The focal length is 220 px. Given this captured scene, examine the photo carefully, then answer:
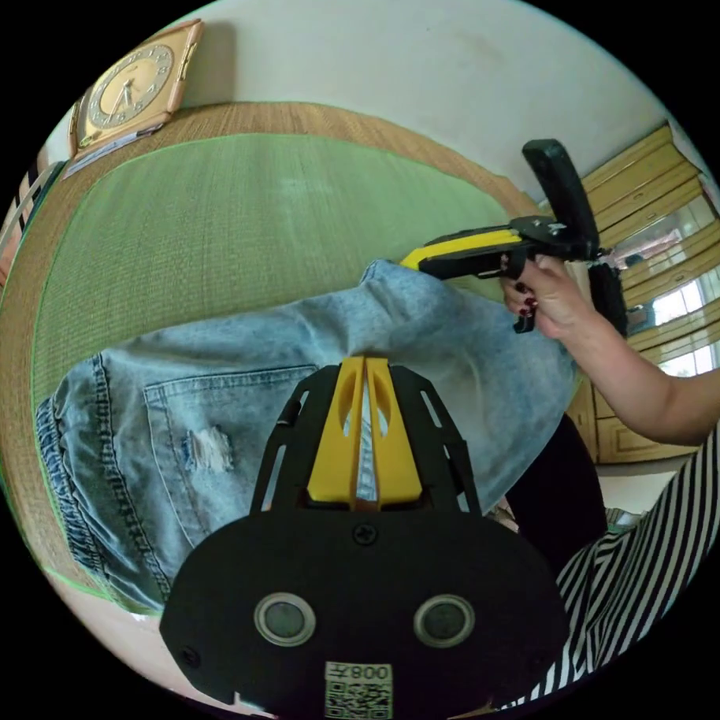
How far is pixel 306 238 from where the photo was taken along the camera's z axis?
0.990ft

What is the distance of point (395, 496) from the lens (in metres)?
0.061

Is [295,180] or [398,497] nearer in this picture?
[398,497]

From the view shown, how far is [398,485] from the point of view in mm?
63

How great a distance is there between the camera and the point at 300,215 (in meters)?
0.309

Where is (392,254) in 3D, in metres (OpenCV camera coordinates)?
(0.056, -0.184, 0.359)

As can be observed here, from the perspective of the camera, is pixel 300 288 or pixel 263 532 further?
pixel 300 288

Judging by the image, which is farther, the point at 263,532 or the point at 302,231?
the point at 302,231

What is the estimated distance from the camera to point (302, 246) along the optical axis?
29.6 cm

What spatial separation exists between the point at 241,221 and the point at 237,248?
0.180 feet

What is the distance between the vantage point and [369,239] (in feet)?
1.138

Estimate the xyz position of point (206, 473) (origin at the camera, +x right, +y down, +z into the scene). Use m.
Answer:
(-0.154, 0.110, 0.172)

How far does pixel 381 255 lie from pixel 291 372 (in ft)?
0.807

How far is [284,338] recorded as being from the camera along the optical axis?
0.228 m

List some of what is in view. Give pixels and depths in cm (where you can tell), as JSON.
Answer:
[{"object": "light blue jeans", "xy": [220, 407]}, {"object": "coarse woven green mat", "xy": [244, 219], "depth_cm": 27.2}, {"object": "framed clock", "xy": [134, 86]}]

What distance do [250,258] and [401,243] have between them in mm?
261

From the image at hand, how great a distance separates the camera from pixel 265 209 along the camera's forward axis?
0.288 meters
